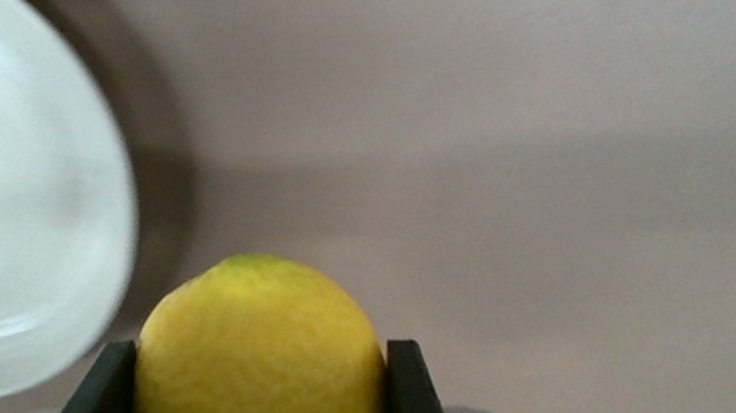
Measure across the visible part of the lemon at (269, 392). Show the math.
True size ~ 5.1 cm
Edges: (136, 392), (382, 392)
Apparent size = 382 - 136 = 246 px
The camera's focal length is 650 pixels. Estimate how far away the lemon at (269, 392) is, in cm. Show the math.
Depth = focal length * true size / apparent size = 650 * 5.1 / 246 = 13.5 cm
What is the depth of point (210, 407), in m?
0.124
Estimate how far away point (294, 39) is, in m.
0.235
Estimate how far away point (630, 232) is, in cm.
24.3
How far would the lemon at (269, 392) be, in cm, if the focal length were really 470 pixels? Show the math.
Depth = focal length * true size / apparent size = 470 * 5.1 / 246 = 9.7 cm
